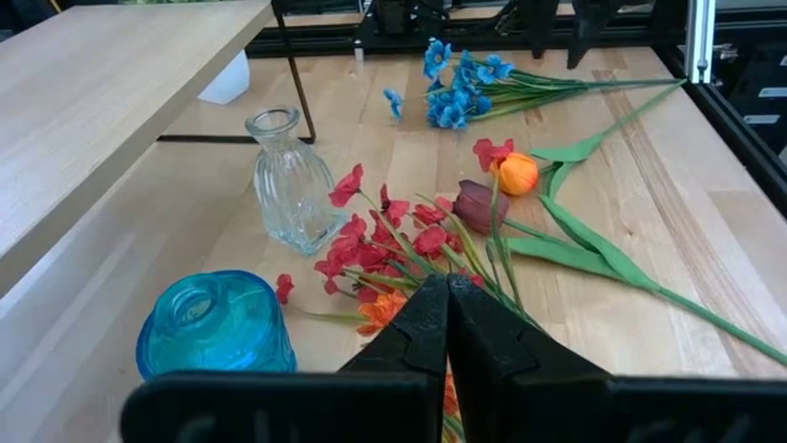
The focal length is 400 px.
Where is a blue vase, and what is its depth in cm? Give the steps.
Location: (214, 327)
Opposite edges: (142, 326), (281, 320)
Apparent size = sqrt((281 - 142)**2 + (326 - 320)**2) = 139 px
Actual size ~ 6.9 cm
Depth = focal length * actual size / apparent size = 400 * 6.9 / 139 = 19.9 cm
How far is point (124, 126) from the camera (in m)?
0.209
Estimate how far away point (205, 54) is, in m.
0.266
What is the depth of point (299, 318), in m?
0.293
